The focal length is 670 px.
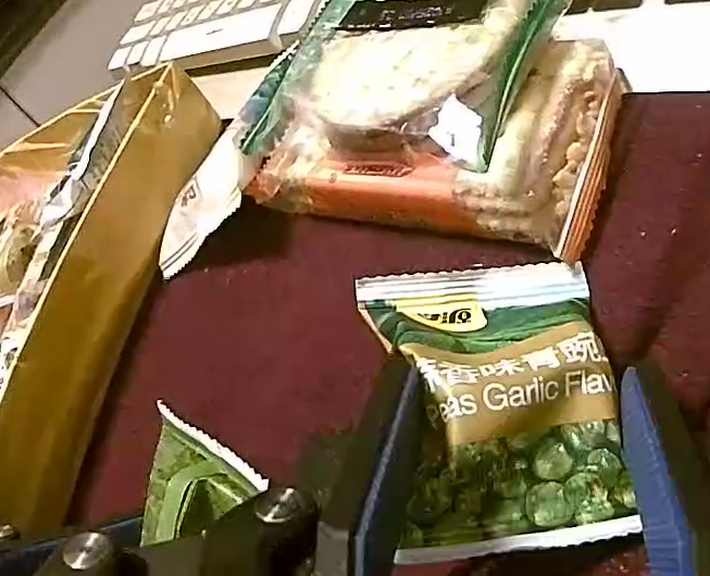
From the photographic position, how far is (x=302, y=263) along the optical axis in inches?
8.31

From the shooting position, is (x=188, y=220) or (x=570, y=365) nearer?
(x=570, y=365)

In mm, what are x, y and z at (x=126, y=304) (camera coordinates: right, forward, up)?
(-88, 247, -8)

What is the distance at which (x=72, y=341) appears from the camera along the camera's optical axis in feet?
0.740

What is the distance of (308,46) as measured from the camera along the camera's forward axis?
0.670 ft

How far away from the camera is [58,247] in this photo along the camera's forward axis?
0.289m

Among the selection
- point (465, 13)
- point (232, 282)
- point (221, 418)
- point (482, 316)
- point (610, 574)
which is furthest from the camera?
point (232, 282)

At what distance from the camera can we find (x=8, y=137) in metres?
0.955

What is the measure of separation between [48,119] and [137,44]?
74.0 cm

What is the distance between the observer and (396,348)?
131mm

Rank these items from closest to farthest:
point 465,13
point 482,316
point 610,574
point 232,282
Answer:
point 610,574, point 482,316, point 465,13, point 232,282

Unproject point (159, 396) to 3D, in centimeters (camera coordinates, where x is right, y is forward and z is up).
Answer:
(-6.8, 22.1, -3.7)

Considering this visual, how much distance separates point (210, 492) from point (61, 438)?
0.089 meters

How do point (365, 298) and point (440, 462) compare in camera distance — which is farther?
point (365, 298)

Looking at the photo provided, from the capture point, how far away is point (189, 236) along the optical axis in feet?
0.781

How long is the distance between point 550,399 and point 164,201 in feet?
0.633

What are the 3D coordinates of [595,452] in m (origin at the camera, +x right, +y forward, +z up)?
(0.042, 0.114, -0.031)

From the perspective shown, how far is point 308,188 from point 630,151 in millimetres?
95

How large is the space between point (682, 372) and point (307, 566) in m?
0.082

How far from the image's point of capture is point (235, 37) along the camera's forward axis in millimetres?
292

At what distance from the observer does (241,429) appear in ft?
0.615

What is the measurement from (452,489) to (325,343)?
7.8 centimetres

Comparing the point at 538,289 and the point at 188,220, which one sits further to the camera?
the point at 188,220
